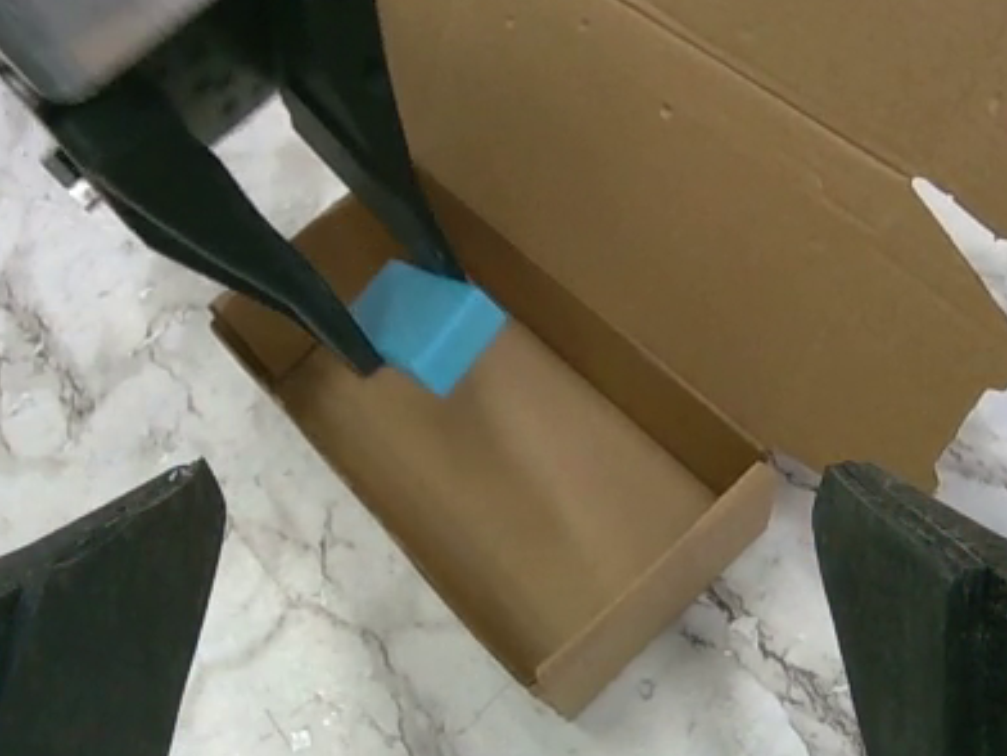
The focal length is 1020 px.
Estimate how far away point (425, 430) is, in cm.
37.6
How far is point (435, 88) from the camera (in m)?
0.354
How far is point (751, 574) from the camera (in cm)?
33.0
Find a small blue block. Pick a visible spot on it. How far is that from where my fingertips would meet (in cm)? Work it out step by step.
Where the fingertips would meet: at (515, 481), depth ≈ 14.9 cm
Small blue block: at (422, 320), depth ≈ 28.1 cm
Forward = object depth - fingertip depth = 28.1 - 14.9 = 13.2 cm
Right of the fingertips ≈ -3.2 cm
Down from the fingertips ≈ -2.8 cm
Straight-line distance = √(forward² + right² + down²) = √(13.2² + (-3.2)² + (-2.8)²) = 13.9 cm
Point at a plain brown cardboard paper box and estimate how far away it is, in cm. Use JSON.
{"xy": [687, 68], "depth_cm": 28.3}
